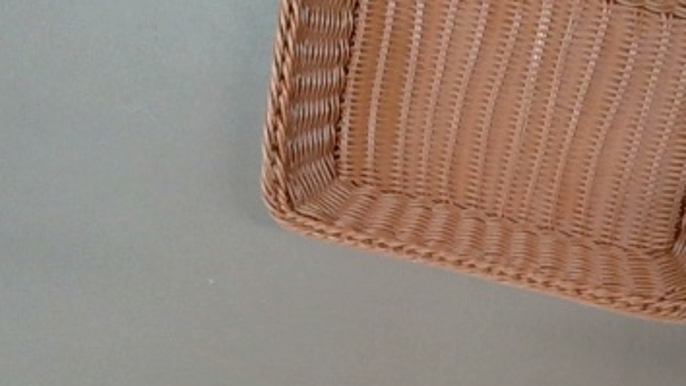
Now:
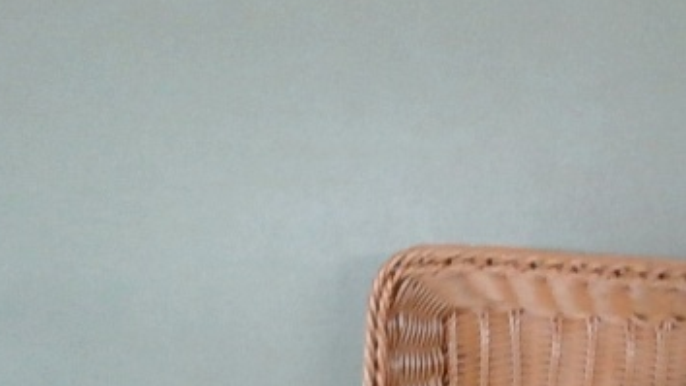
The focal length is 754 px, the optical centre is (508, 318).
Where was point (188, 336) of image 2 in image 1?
out of view
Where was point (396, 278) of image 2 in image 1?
out of view
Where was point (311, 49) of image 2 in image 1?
out of view
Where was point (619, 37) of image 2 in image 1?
out of view
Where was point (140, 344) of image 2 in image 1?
out of view
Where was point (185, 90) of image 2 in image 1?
out of view
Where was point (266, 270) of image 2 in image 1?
out of view
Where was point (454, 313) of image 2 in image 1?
out of view
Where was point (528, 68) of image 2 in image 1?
out of view
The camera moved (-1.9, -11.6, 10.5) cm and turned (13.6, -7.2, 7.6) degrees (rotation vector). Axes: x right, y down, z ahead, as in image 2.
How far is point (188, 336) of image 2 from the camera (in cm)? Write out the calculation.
In image 1: out of view, so can't triangulate
Depth by eye ~ 51.9 cm
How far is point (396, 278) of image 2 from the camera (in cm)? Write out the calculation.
In image 1: out of view, so can't triangulate
Depth by eye ~ 43.0 cm
